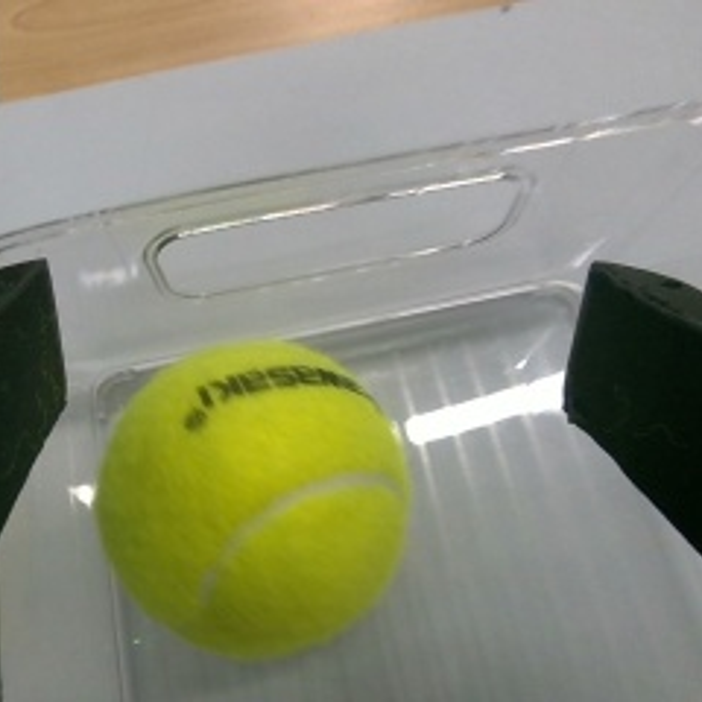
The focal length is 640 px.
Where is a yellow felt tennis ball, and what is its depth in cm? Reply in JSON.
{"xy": [255, 495], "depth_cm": 11.6}
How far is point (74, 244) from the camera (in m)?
0.13
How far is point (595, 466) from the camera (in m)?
0.17
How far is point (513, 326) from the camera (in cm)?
19.1
